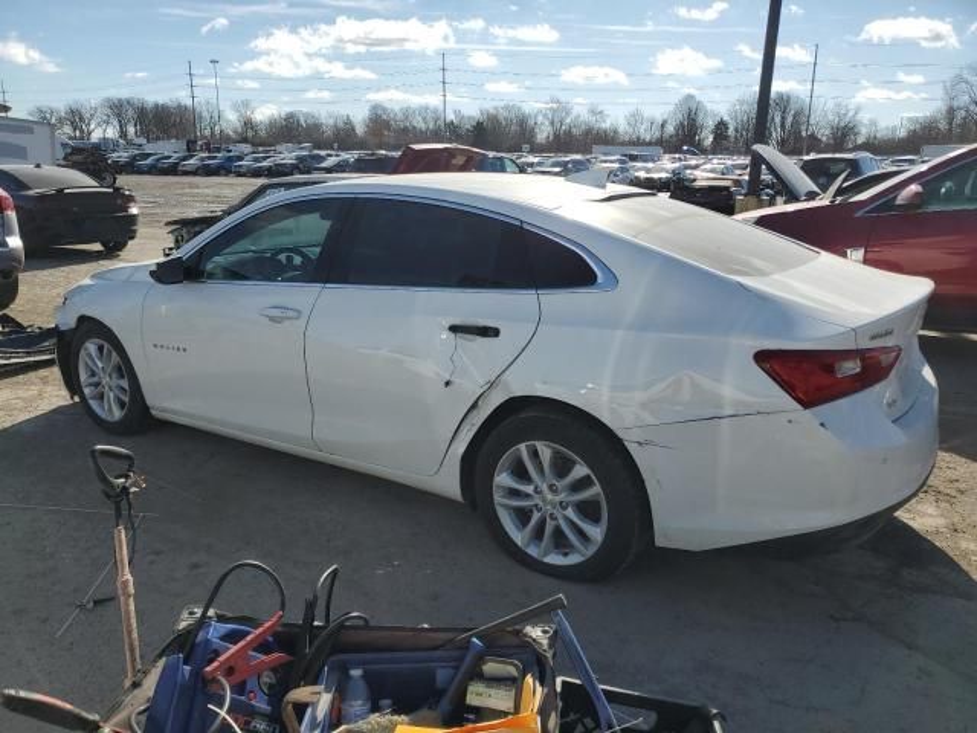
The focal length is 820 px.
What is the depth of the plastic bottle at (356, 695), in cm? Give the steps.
Edge pixels: (355, 667), (355, 722)
Physical size: about 13.5 cm
Size in pixels = 722 - 667 = 55 px
Depth = focal length * physical size / size in pixels = 820 * 13.5 / 55 = 201.3 cm
